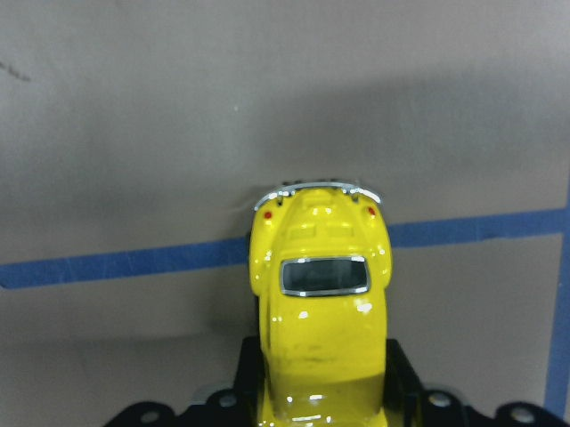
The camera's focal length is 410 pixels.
Distance from the claw tips to the yellow beetle car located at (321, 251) is estimated at six centimetres.
